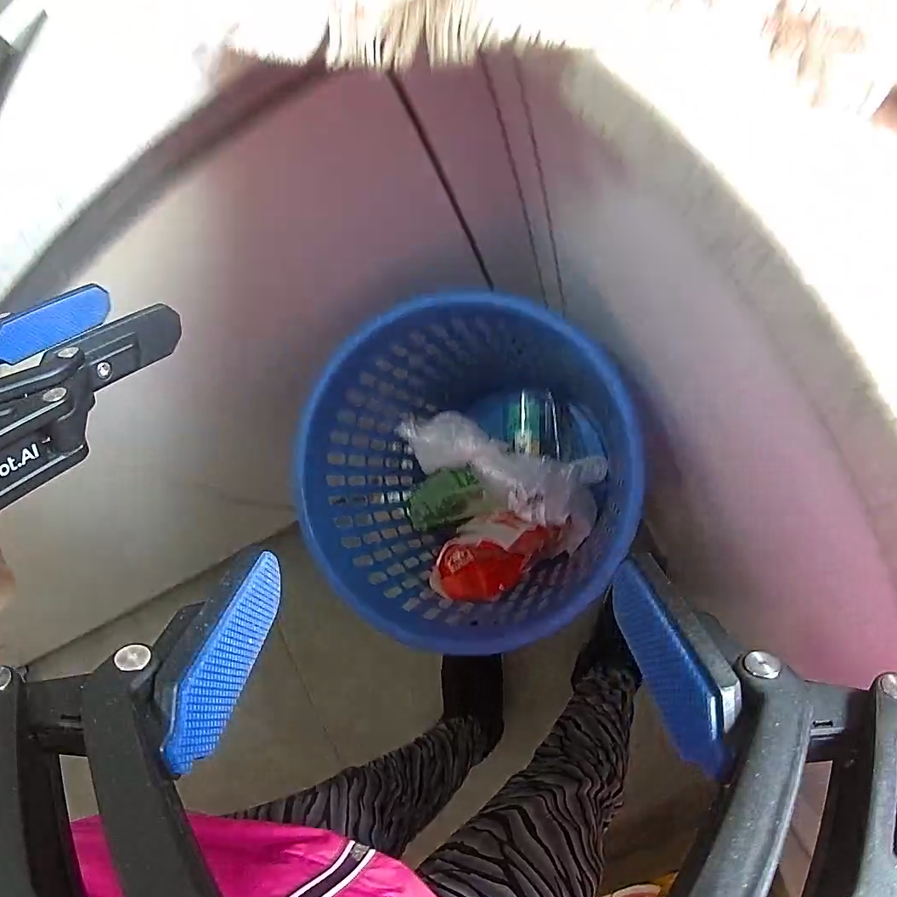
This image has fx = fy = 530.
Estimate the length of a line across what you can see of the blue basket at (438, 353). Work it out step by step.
Actual size ≈ 25.2 cm
Opposite edges: (469, 292), (469, 654)
Apparent size = 654 - 292 = 362 px
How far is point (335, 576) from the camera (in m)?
0.363
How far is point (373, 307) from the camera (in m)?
0.431
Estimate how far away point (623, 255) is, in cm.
24.9
